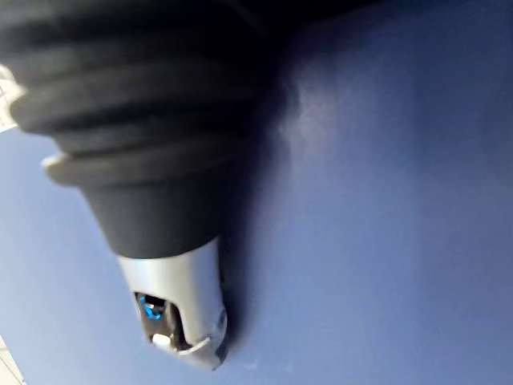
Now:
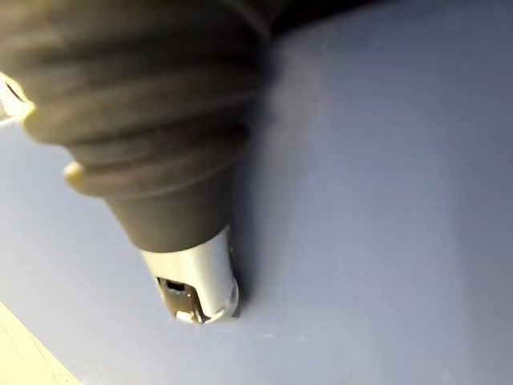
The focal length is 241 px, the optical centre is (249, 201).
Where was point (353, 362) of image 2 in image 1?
out of view
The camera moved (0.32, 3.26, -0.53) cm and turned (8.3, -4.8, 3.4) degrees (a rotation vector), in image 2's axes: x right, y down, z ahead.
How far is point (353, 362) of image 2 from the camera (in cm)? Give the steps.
In image 1: out of view, so can't triangulate
Depth by eye ≈ 9.7 cm
